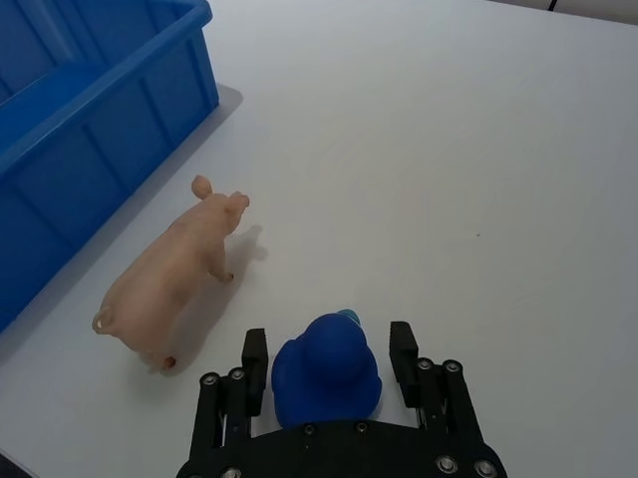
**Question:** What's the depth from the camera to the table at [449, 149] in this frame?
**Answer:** 27.0cm

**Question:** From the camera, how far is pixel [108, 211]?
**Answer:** 24.0cm

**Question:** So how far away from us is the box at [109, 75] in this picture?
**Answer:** 20.9cm

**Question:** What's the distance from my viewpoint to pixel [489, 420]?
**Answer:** 17.1cm

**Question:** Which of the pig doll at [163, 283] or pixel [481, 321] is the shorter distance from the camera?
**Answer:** the pig doll at [163, 283]

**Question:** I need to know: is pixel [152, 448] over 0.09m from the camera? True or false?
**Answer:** true

